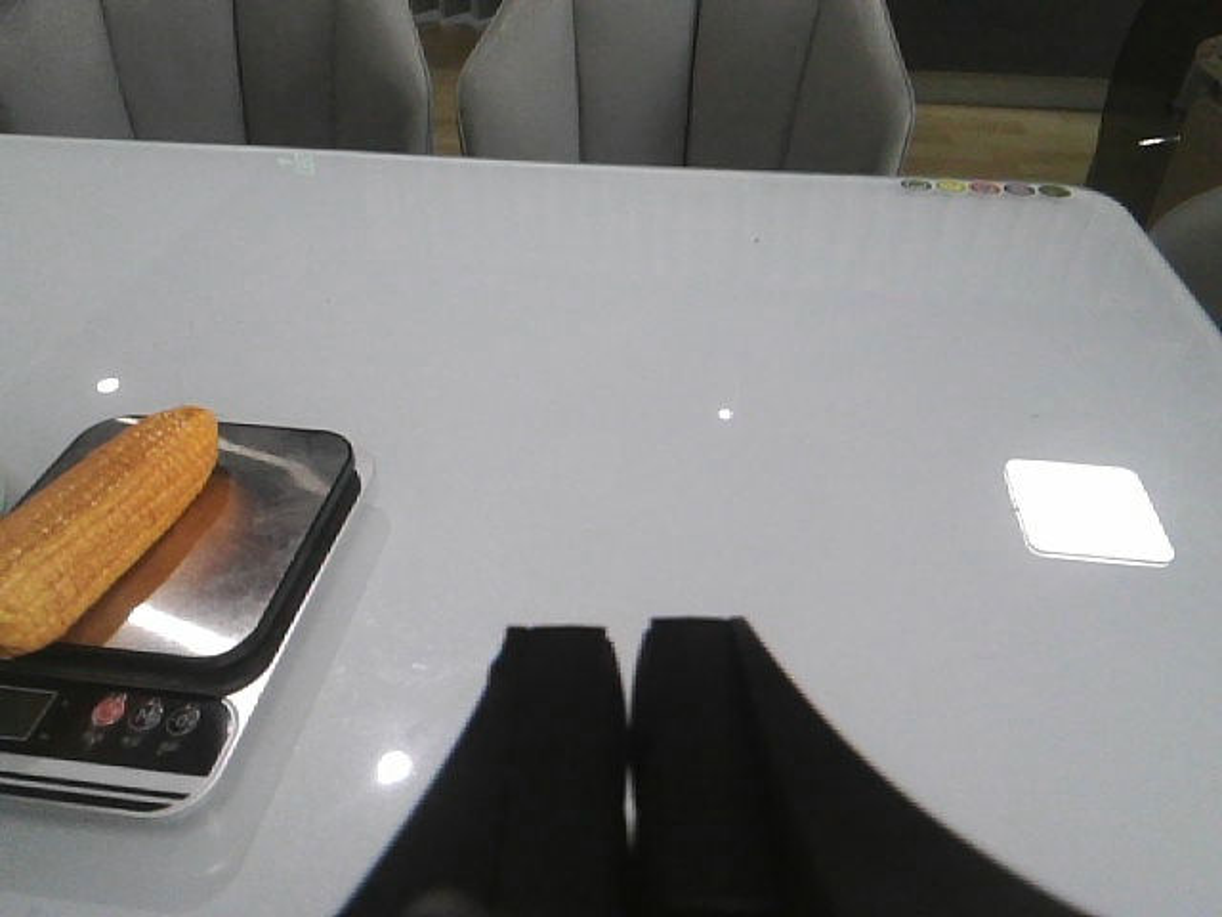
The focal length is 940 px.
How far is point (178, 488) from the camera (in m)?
0.402
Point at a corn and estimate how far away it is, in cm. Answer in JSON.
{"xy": [86, 526], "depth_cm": 36.5}
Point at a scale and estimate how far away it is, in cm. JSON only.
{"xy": [125, 717], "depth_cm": 35.2}
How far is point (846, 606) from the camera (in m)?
0.432
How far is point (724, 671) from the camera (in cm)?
10.5
